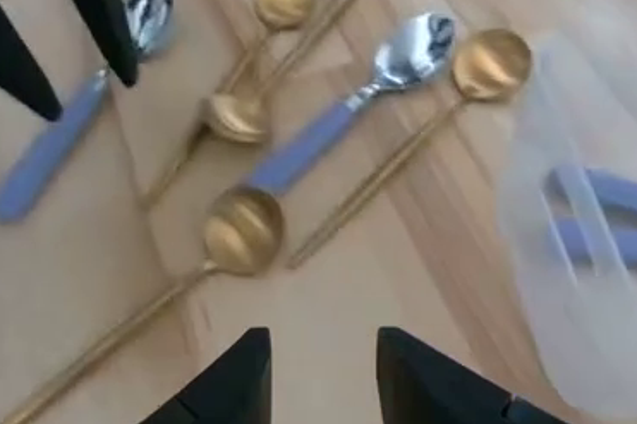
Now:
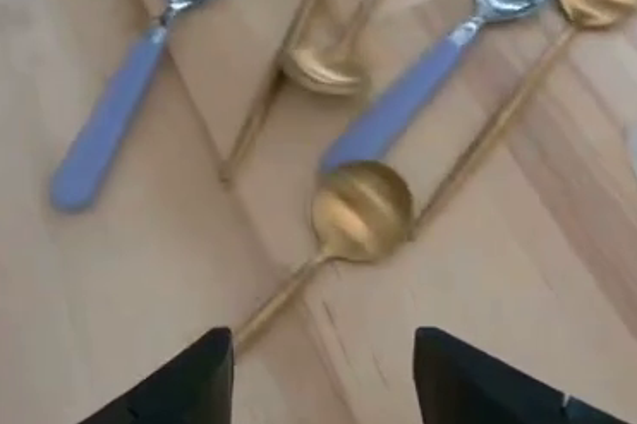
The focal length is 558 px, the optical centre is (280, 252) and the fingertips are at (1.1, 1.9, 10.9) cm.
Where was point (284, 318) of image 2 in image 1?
[164, 318]
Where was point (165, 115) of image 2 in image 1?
[99, 151]
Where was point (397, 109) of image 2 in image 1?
[295, 156]
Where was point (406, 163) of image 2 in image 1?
[298, 202]
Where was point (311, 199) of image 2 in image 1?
[205, 221]
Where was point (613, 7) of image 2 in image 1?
[496, 85]
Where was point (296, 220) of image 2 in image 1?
[193, 239]
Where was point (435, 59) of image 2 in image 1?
[332, 116]
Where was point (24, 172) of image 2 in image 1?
out of view
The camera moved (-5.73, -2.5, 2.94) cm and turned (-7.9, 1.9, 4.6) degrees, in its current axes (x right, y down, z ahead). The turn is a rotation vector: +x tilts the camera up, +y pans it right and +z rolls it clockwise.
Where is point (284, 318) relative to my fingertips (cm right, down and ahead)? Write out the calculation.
Same point in image 1: (164, 318)
Lens distortion: small
Corrected for the turn = (164, 318) rotated by (7.9, -1.9, -4.6) degrees = (148, 251)
Disparity in x = 148 - 284 = -136 px
Pixels from centre = 148 - 280 = -132 px
Depth = (focal length × move right - pixels from centre × move ahead) / disparity = (558 × (-5.73) - (-132) × 2.94) / (-136) = (-3197.34 - (-388.08)) / (-136) = -2809.26 / (-136) = 20.7 cm
Right of the camera = (x - centre x) × depth / focal length = (284 - 280) × 20.7 / 558 = 0.1 cm
Down from the camera = (y - centre y) × depth / focal length = (318 - 252) × 20.7 / 558 = 2.4 cm
From the fingertips = (right, down, depth) - fingertips = (0.1, 2.4, 20.7) - (1.1, 1.9, 10.9) = (-1.0, 0.5, 9.8) cm
Between the fingers? no
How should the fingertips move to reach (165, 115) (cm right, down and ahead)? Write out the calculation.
Same point in image 1: (99, 151)
Lens distortion: small
Corrected for the turn = (99, 151) rotated by (7.9, -1.9, -4.6) degrees = (61, 84)
Disparity in x = 61 - 165 = -104 px
Pixels from centre = 61 - 280 = -219 px
Depth = (focal length × move right - pixels from centre × move ahead) / disparity = (558 × (-5.73) - (-219) × 2.94) / (-104) = (-3197.34 - (-643.86)) / (-104) = -2553.48 / (-104) = 24.6 cm
Right of the camera = (x - centre x) × depth / focal length = (165 - 280) × 24.6 / 558 = -5.1 cm
Down from the camera = (y - centre y) × depth / focal length = (115 - 252) × 24.6 / 558 = -6.0 cm
From the fingertips = (right, down, depth) - fingertips = (-5.1, -6.0, 24.6) - (1.1, 1.9, 10.9) = (-6.2, -7.9, 13.7) cm
Between the fingers? no
